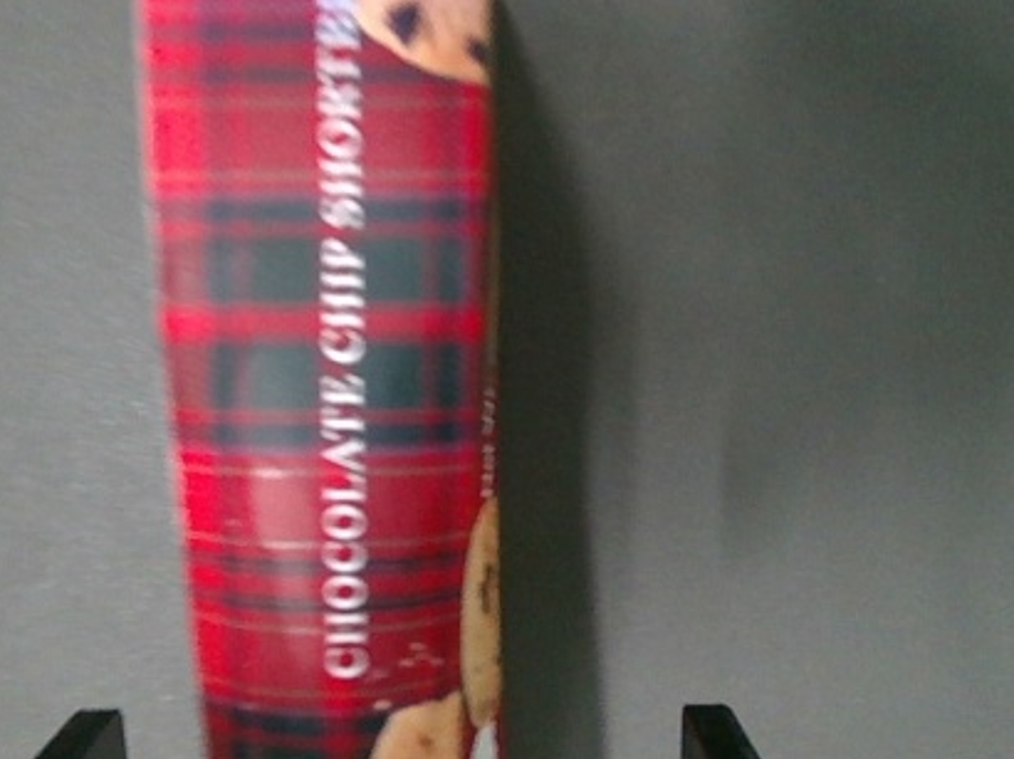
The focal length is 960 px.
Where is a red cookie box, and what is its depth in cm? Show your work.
Location: (332, 391)
Opposite edges: (168, 392), (494, 387)
Size in pixels = √((494 − 168)² + (392 − 387)²) = 326 px
Real size ≈ 3.9 cm
Depth = focal length × real size / size in pixels = 960 × 3.9 / 326 = 11.5 cm
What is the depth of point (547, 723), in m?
0.213
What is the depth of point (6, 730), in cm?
21.2
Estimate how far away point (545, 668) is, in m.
0.211
